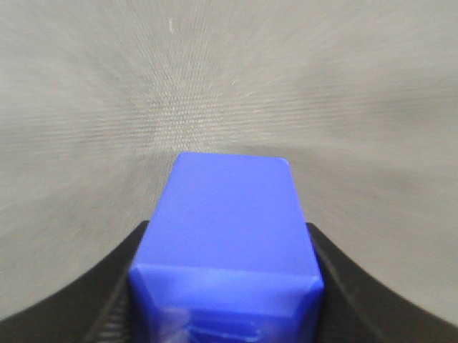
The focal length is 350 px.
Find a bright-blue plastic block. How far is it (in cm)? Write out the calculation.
Position in the image: (225, 271)
Endpoints: (139, 247), (312, 247)
Span in pixels = 312 − 139 = 173 px
Real span ≈ 4.3 cm
Depth = focal length × real span ÷ span in pixels = 350 × 4.3 ÷ 173 = 8.7 cm
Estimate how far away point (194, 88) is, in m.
0.20
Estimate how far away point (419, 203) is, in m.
0.22
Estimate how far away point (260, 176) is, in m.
0.13
